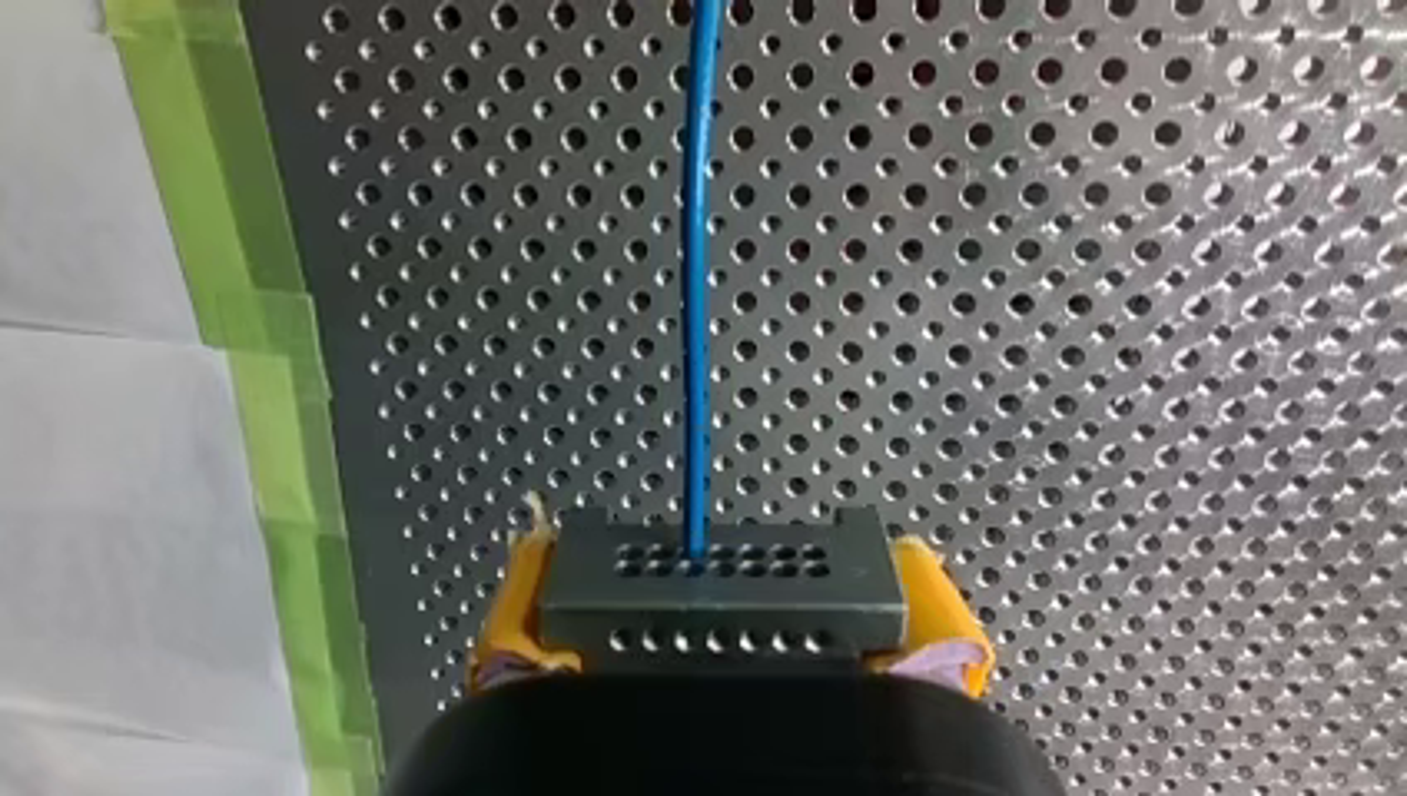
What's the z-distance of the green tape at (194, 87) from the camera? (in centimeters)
36.3
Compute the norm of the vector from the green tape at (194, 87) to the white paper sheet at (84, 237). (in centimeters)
8.4
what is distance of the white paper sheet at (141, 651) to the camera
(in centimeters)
51.2
